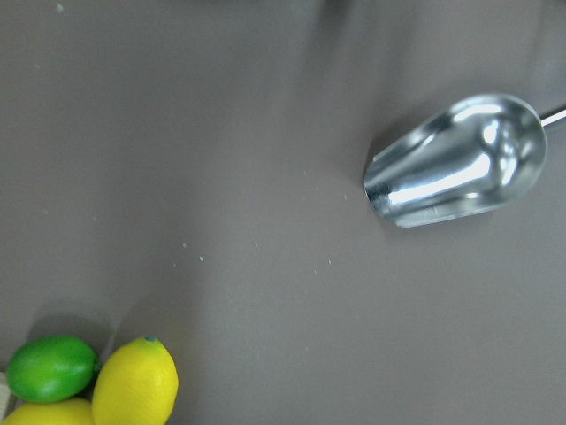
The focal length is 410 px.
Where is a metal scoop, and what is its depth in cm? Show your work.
Pixel: (460, 163)
Edges: (373, 207), (542, 122)
Apparent size = √((542 − 373)² + (207 − 122)²) = 189 px
True size ≈ 15.3 cm
Depth = focal length × true size / apparent size = 410 × 15.3 / 189 = 33.2 cm
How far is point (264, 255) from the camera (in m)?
0.38
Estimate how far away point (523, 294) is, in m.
0.40
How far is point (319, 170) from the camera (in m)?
0.37
